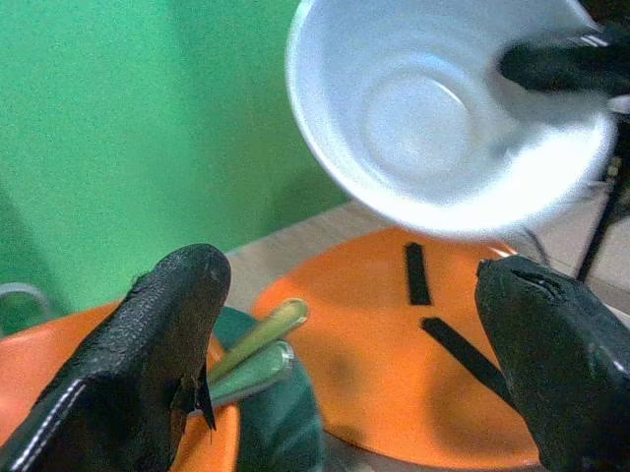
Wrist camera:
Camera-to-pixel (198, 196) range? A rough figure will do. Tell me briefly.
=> 38 centimetres or so.
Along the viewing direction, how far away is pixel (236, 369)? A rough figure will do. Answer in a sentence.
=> It's 20 centimetres away.
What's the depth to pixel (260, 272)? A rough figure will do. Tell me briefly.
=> About 40 centimetres.
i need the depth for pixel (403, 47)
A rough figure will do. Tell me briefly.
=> Maybe 24 centimetres.
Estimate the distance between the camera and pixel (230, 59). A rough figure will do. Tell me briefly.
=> About 35 centimetres.
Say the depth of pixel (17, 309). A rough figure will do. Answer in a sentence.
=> Its depth is about 34 centimetres.
